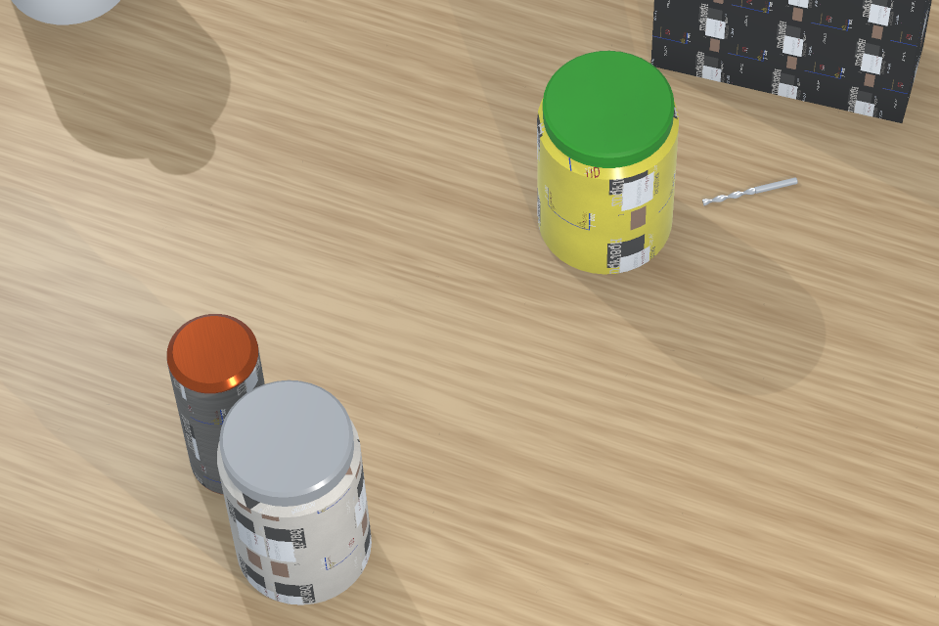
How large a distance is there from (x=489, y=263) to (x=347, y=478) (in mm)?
263

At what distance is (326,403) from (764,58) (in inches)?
16.74

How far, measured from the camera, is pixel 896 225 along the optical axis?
5.990 ft

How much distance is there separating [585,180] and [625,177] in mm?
25

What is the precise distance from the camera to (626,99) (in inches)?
67.69

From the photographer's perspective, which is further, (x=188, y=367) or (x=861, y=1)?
(x=861, y=1)

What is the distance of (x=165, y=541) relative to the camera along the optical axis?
1721mm

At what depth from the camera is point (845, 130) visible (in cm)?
186.5

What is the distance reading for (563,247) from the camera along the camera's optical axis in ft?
5.894

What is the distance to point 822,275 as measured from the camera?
180.8cm

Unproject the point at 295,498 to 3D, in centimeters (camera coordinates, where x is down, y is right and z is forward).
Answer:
(10.3, -9.7, 158.1)

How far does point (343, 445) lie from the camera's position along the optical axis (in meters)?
1.593

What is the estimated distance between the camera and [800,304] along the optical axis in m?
1.797

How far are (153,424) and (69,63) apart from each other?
0.288 meters

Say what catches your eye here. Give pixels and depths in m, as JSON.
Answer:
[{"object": "jar", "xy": [294, 492], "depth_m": 1.579}]

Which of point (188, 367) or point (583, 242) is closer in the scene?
point (188, 367)

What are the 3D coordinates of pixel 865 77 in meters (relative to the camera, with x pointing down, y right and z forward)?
(-0.152, 0.255, 1.836)

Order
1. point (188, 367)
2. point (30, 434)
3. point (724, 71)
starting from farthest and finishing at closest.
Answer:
point (724, 71)
point (30, 434)
point (188, 367)
